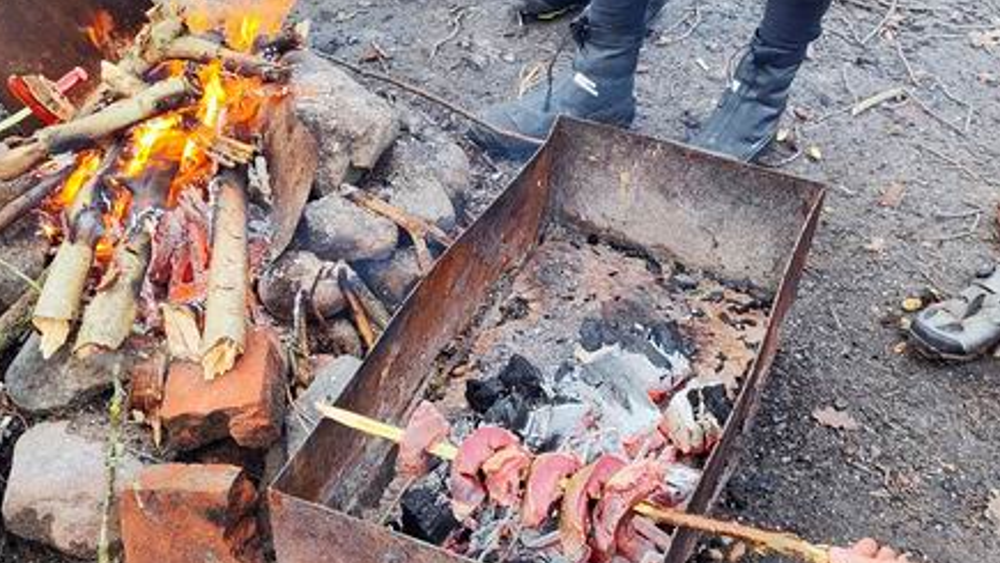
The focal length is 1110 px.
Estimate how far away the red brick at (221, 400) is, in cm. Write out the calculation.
Opposite edges: (162, 389), (287, 389)
True size ≈ 29.6 cm
Size in pixels = 287 - 162 = 125 px
Distance from the camera = focal length · true size / size in pixels = 1110 · 29.6 / 125 = 262.8 cm
